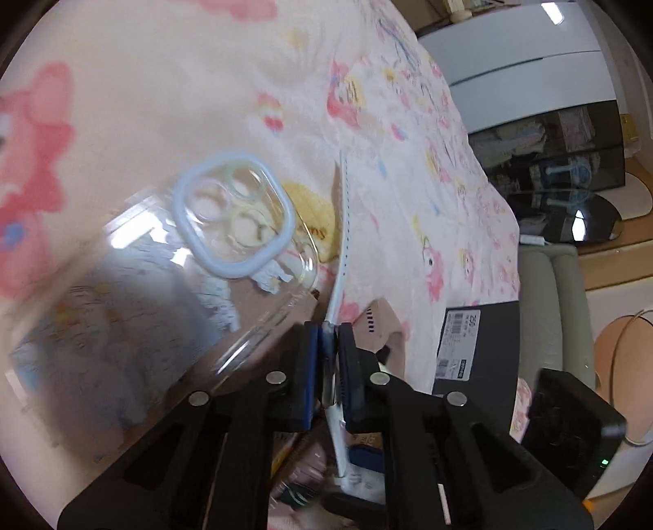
From the camera's viewpoint, is pixel column 424, row 303 closer in than the pink bedspread at column 204, row 82? True or false? Answer: False
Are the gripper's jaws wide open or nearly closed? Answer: The jaws are nearly closed around a thin, pale strip.
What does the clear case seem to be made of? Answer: It seems to be made of transparent plastic.
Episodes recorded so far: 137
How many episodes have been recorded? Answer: 137 episodes have been recorded so far.
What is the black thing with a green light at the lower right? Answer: A black electronic device
Which sits closer to the camera, pixel column 294, row 271 or pixel column 179, row 347, in this frame? Answer in a sentence. Answer: In the depth comparison of pixel column 294, row 271 and pixel column 179, row 347, the closer one is pixel column 179, row 347.
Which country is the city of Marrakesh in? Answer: Morocco
Between pixel column 116, row 239 and pixel column 423, row 94, which is at greater depth? Answer in a sentence. Answer: Between pixel column 423, row 94 and pixel column 116, row 239, the one that lies farther from the camera is pixel column 423, row 94.
